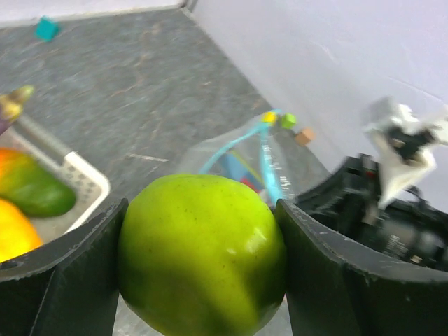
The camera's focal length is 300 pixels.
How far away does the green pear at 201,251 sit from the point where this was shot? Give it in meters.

0.099 m

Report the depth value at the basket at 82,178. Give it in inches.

13.6 in

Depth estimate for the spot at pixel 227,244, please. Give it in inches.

4.0 in

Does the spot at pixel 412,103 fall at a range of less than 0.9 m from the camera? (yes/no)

Yes

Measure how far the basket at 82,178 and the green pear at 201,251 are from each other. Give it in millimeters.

293 mm

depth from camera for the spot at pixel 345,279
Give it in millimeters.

77 mm

